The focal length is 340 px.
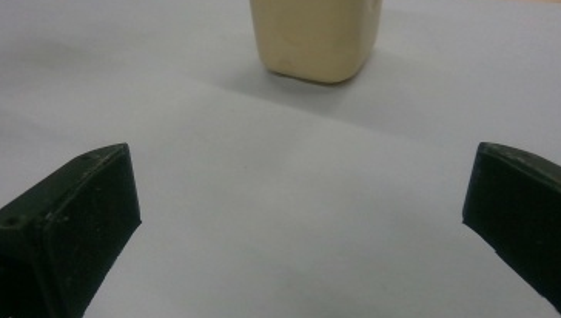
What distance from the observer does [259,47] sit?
0.261m

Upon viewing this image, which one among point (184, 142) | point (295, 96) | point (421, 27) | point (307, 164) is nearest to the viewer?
point (307, 164)

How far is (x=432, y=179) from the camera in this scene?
0.622ft

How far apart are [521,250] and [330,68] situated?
0.632ft

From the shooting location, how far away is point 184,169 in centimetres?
21.3

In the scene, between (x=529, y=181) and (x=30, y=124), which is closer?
(x=529, y=181)

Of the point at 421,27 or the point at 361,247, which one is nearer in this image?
the point at 361,247

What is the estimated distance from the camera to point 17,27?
407 mm

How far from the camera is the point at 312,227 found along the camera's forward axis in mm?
175

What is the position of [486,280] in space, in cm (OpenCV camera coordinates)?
(9.1, 5.4, 14.8)

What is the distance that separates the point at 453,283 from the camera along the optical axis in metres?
0.148

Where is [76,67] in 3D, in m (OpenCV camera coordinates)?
(-0.198, -0.089, 0.322)

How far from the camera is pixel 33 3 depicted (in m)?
0.456

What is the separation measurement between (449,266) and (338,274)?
2.01 inches

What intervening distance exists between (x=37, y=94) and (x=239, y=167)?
0.707 ft

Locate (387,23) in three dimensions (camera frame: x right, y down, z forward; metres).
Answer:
(0.104, -0.131, 0.328)

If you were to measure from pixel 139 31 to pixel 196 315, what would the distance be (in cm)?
32.2

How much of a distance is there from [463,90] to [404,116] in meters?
0.055

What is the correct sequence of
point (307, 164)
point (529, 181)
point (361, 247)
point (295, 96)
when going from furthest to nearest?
point (295, 96), point (307, 164), point (361, 247), point (529, 181)

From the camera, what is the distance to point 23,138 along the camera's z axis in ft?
0.822

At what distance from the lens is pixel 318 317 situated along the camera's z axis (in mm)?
143

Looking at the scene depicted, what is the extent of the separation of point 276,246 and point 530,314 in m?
0.111

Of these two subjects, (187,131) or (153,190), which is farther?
(187,131)
